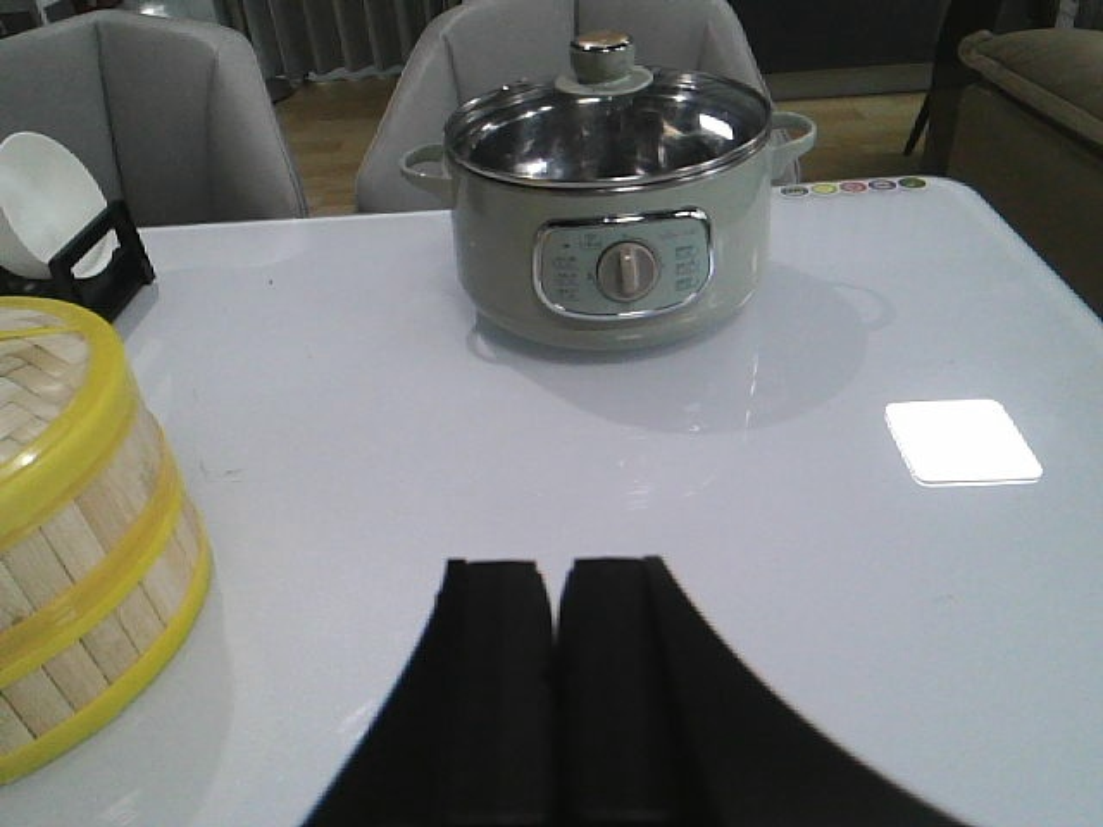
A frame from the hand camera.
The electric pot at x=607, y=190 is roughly 251 millimetres across.
